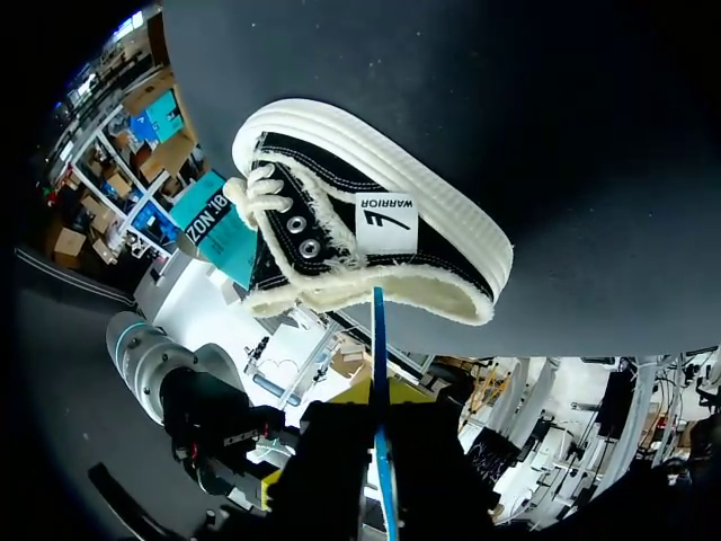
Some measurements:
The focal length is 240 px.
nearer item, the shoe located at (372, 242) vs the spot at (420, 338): The shoe located at (372, 242).
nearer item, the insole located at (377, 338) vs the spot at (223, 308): The insole located at (377, 338).
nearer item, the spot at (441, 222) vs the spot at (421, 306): The spot at (441, 222).
